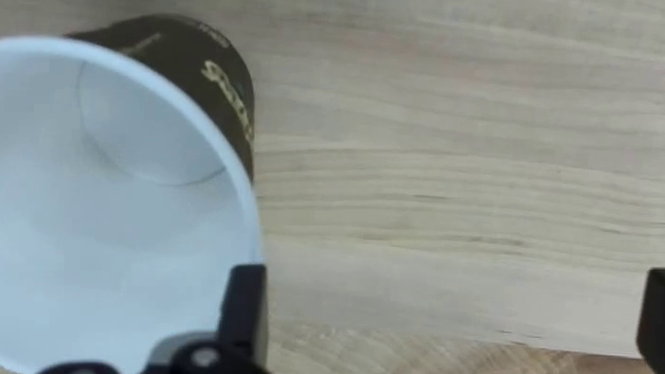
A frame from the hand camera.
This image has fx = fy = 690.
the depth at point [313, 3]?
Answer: That's 9.6 inches.
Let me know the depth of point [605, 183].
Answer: About 10.6 inches from the camera.
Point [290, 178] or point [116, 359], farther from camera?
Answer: Looks like point [290, 178].
